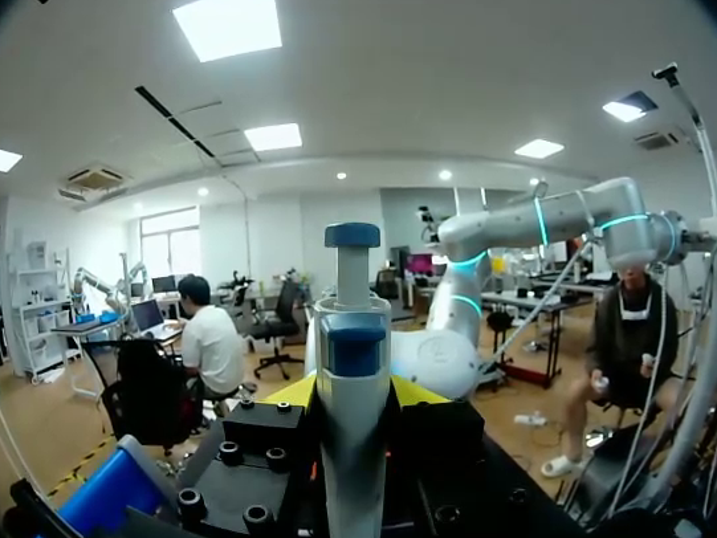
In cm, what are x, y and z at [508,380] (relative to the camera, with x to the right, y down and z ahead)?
(135.8, 100.4, 214.2)

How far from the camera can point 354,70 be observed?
1846 millimetres

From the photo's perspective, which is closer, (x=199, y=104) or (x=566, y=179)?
(x=199, y=104)

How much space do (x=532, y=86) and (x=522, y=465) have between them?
9.778 ft

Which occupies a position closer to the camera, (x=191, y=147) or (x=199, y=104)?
(x=199, y=104)

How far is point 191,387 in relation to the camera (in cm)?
113.1

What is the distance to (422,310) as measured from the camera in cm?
507.1

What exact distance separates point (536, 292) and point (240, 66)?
3.105 meters

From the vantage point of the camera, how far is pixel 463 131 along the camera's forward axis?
3.071m

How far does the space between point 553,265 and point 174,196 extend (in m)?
6.970

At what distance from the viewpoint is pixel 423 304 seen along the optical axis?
199.61 inches

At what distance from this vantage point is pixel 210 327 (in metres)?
1.560

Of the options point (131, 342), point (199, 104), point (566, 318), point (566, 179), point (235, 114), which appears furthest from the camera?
point (566, 179)

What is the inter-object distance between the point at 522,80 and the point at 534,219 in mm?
2321

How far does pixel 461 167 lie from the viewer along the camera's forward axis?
167.44 inches

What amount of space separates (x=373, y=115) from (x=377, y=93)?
1.529 ft

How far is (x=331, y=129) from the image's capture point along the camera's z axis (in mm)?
2925

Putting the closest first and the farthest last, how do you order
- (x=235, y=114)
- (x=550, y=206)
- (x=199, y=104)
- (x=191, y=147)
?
(x=550, y=206), (x=199, y=104), (x=235, y=114), (x=191, y=147)

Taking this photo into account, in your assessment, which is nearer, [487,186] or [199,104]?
[199,104]

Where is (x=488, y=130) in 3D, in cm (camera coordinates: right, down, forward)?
(165.0, -175.2, 298.2)

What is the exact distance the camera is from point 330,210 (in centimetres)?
526.1

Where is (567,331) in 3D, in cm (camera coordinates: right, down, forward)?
(283.8, 83.8, 296.9)

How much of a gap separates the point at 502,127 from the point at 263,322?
3.769 meters
